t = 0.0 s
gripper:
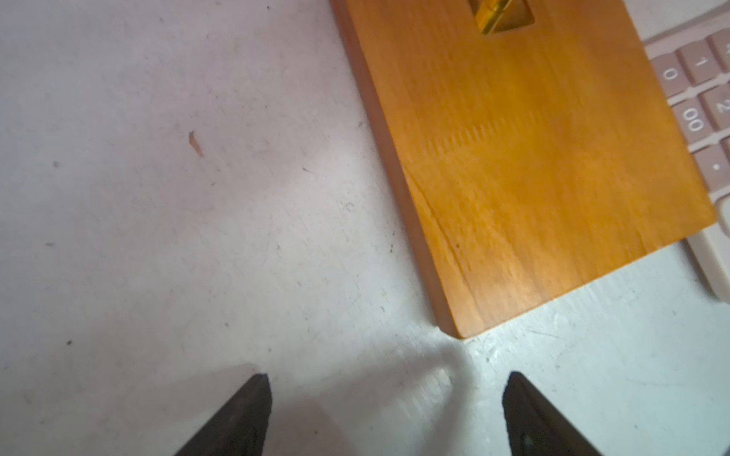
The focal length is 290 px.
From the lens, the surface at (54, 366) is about 9.6 cm away.
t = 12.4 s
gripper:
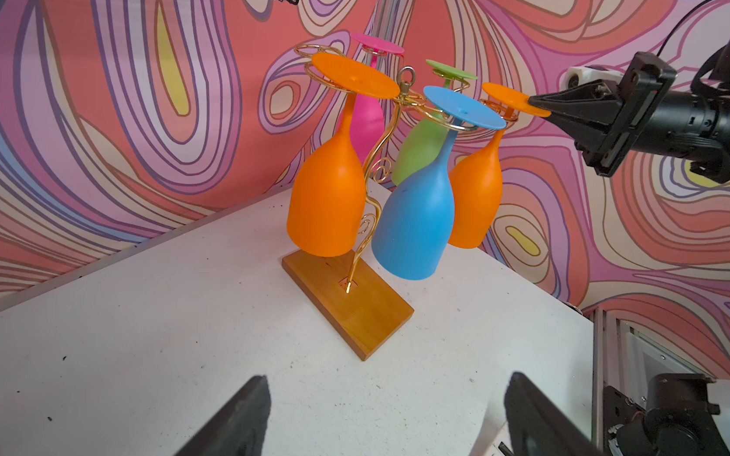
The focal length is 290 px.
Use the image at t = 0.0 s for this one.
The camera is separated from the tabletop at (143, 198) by 10.6 cm.
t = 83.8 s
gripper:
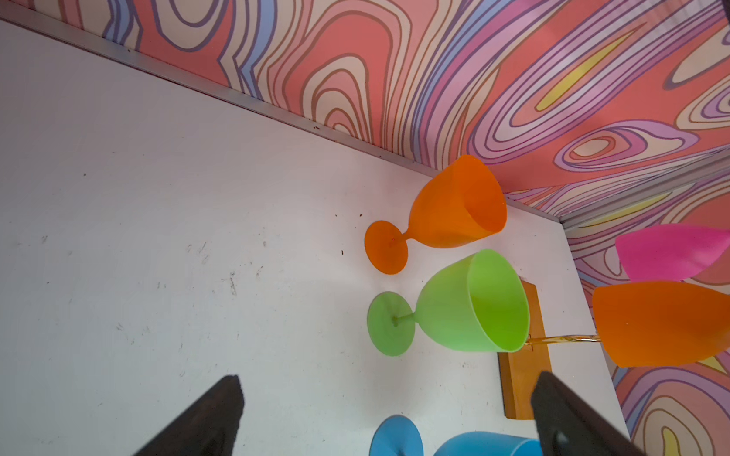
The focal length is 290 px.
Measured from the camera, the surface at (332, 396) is 31.4 cm away.
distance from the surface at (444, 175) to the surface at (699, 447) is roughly 78.7 cm
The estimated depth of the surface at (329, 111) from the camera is 44.6 cm.
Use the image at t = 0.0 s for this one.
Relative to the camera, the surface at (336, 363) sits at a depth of 10.4 cm.
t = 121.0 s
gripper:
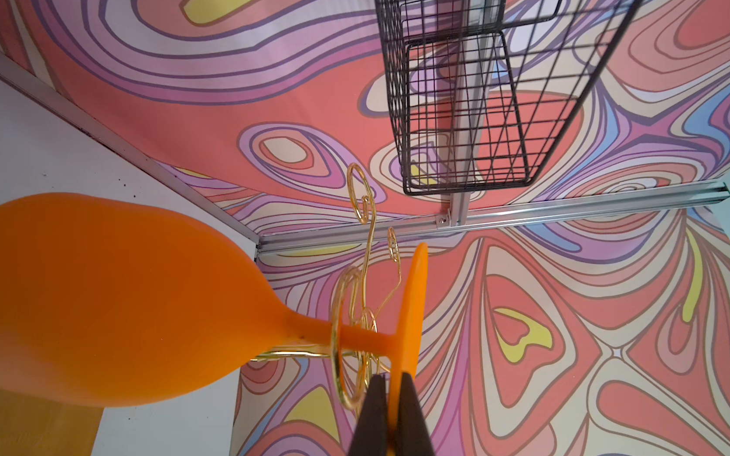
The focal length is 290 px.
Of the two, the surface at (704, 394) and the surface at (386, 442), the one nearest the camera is the surface at (386, 442).
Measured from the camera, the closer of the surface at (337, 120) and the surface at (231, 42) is the surface at (231, 42).
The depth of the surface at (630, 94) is 37.3 cm.
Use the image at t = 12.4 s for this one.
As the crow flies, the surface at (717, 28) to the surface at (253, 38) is 71.6 cm.
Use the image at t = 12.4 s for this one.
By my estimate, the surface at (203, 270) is 48.8 cm from the camera.
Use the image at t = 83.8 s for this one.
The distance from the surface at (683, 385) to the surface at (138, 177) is 100.0 cm.
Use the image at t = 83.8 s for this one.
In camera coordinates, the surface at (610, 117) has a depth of 48.7 cm.
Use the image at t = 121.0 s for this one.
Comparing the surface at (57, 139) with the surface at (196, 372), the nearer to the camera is the surface at (196, 372).
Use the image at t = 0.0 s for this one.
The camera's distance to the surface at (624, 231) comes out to 10.3 cm.
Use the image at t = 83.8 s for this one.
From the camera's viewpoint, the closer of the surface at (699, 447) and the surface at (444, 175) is the surface at (444, 175).
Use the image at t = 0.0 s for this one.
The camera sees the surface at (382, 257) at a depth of 11.2 cm.
